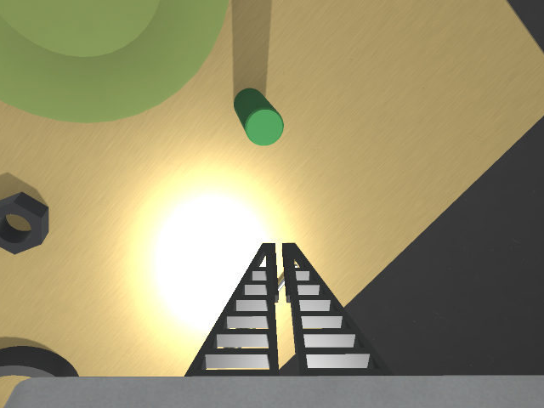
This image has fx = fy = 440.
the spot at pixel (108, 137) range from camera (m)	0.33
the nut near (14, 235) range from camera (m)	0.34
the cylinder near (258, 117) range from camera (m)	0.27
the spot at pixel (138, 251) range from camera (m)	0.38
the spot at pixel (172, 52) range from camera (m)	0.31
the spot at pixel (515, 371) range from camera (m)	1.54
